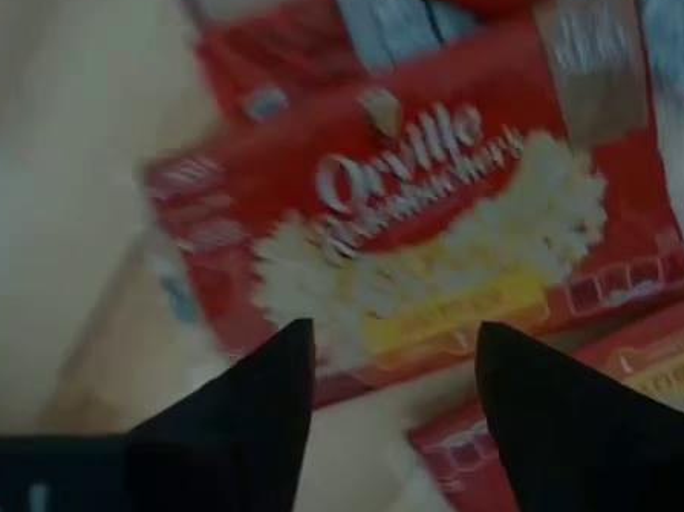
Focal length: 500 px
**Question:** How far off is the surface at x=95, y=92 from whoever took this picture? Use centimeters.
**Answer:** 17.0

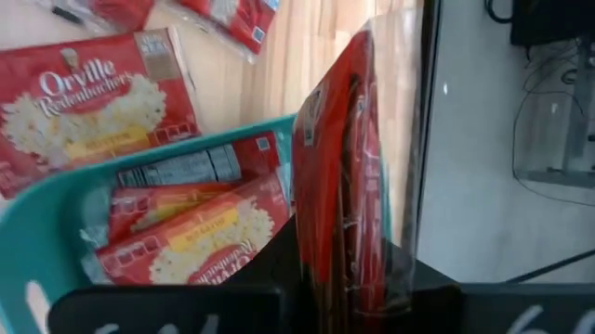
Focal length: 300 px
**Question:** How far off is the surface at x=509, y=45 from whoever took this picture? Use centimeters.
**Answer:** 208.3

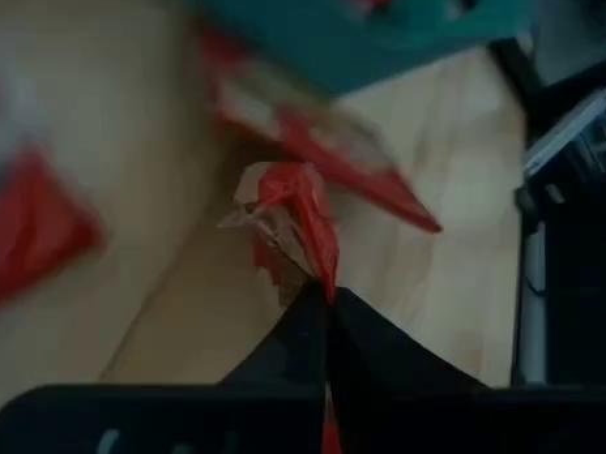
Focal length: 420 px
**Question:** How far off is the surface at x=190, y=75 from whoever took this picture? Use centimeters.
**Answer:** 21.0

